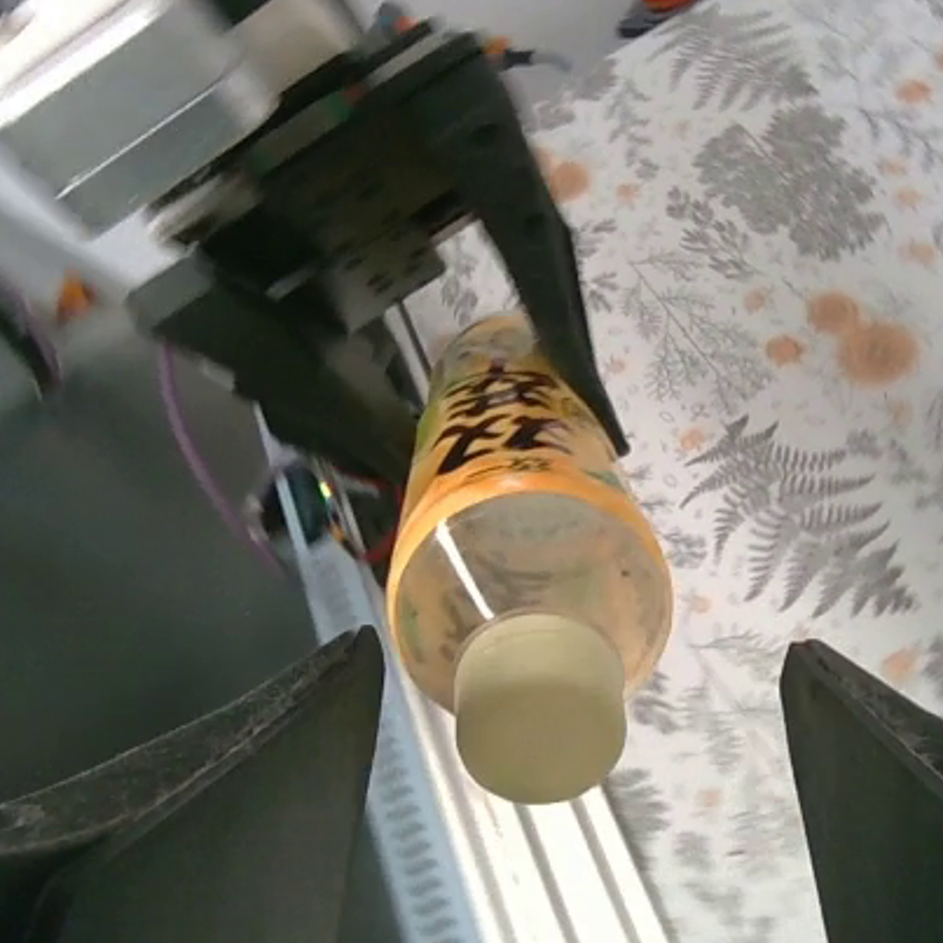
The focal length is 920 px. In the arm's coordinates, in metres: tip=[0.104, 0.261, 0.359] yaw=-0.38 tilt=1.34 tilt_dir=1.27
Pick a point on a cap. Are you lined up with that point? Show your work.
Cap: pixel (537, 691)
Spot straight below the gripper: (592, 666)
Error right in the picture ≈ -0.009 m
Error up in the picture ≈ -0.004 m
Picture right, in the arm's axes = (cos(yaw), sin(yaw)) = (cos(-0.38), sin(-0.38)) = (0.929, -0.371)
Picture up, in the arm's axes = (-sin(yaw), cos(yaw)) = (0.371, 0.929)
Move = error right × picture right + error up × picture up = -0.009 × (0.929, -0.371) + (-0.004) × (0.371, 0.929) = (-0.010, 0.000) m
Target = tip + move = (0.104, 0.261) + (-0.010, 0.000) = (0.094, 0.261) m
Length of the move = √((-0.010)² + 0.000²) = 0.010 m
Lined up (within 0.02 m)? 0.010 < 0.02, so yes
